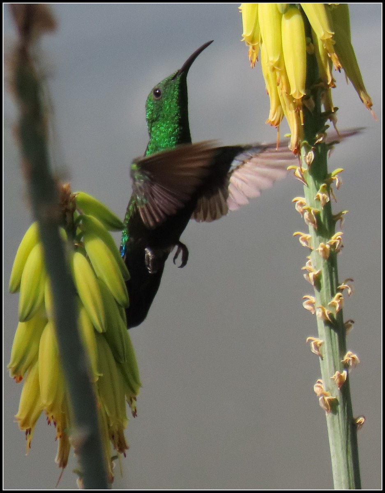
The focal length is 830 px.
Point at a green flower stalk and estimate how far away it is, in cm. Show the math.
Location: (308, 114)
Endpoints: (295, 7), (346, 486)
Size in pixels = sqrt((346 - 295)^2 + (486 - 7)^2) = 482 px
Physical size ≈ 15.5 cm
Distance = focal length * physical size / size in pixels = 830 * 15.5 / 482 = 26.7 cm
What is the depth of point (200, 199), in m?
0.394
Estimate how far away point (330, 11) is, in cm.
27.1
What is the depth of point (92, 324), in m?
0.243
